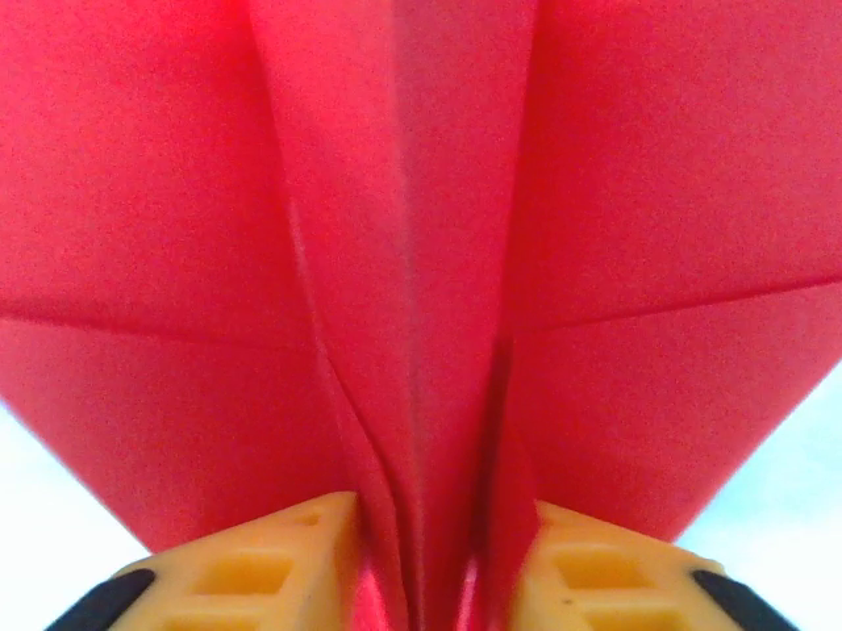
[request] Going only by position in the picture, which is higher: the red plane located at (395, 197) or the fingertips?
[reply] The red plane located at (395, 197)
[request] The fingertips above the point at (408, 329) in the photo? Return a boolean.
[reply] False
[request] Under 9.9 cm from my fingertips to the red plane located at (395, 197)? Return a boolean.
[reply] True
